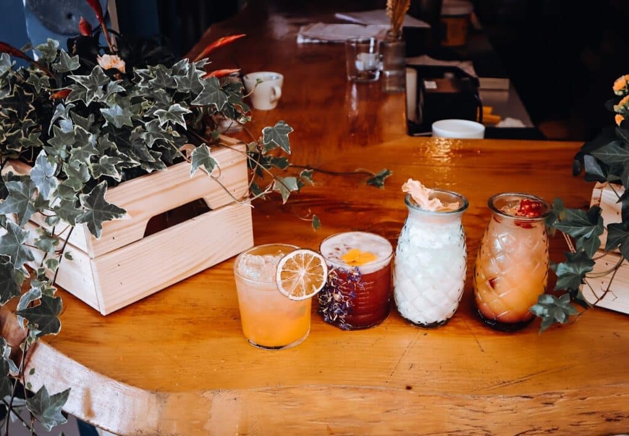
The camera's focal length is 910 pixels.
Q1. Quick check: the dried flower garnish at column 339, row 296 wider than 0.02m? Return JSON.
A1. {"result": true}

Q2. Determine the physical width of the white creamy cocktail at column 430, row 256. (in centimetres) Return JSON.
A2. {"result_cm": 7}

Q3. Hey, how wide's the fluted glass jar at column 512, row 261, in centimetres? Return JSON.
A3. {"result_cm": 8}

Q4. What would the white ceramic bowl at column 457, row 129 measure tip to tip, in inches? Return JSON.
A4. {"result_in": 4}

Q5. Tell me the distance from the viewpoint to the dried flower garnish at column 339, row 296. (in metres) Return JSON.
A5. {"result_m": 0.97}

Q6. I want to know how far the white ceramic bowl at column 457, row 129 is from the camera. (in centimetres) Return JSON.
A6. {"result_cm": 155}

